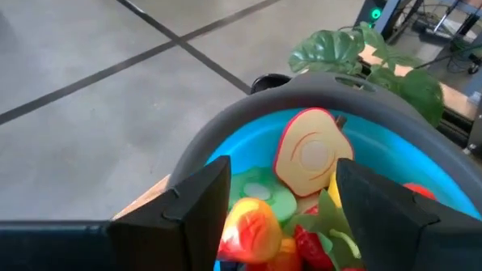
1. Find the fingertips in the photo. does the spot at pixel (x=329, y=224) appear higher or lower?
Lower.
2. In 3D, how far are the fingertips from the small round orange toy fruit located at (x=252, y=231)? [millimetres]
32 millimeters.
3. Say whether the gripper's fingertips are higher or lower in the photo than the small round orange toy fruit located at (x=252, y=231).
Higher.
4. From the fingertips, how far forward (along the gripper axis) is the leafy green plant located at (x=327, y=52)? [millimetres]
188 millimeters.
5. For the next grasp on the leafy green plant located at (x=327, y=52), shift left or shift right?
Right.
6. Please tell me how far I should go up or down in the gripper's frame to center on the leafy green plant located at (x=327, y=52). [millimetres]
36 millimeters up.
